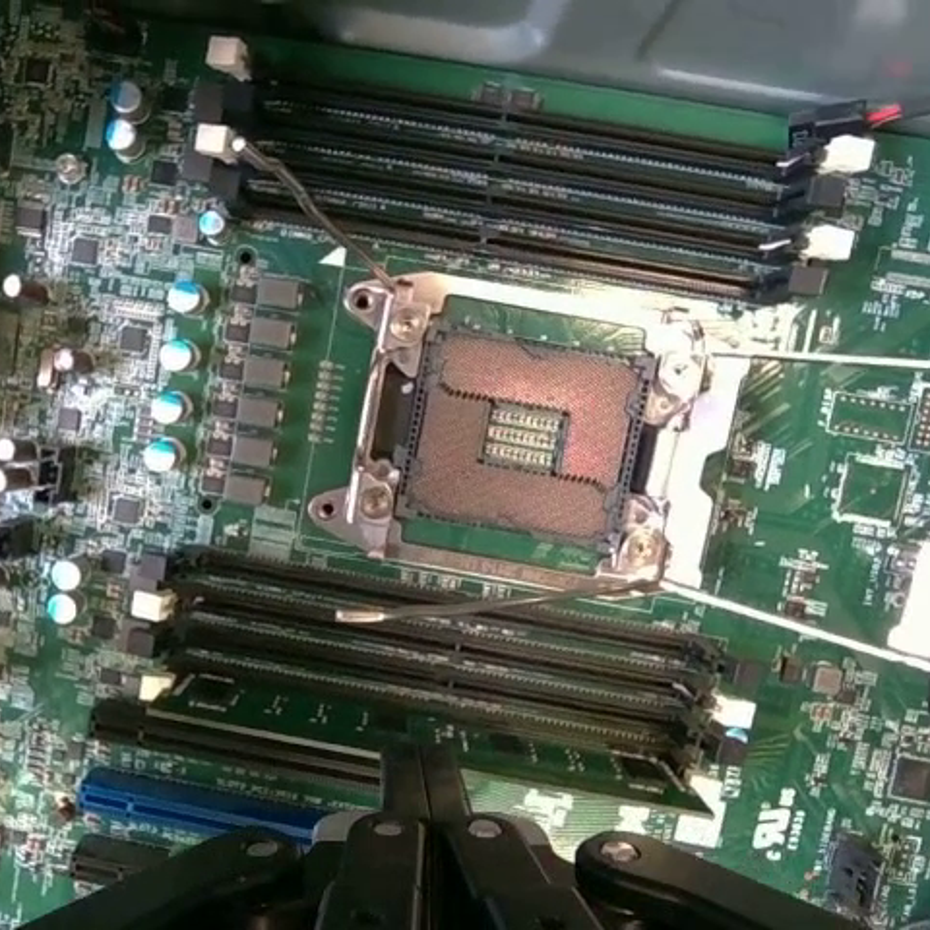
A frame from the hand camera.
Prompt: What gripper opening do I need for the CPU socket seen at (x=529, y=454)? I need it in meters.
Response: 0.087 meters

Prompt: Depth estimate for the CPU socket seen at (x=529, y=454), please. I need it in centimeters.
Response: 20.1 centimeters

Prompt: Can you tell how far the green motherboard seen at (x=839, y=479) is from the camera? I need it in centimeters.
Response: 19.9 centimeters

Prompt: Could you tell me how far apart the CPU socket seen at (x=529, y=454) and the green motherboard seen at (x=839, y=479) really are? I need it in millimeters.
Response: 82 millimeters

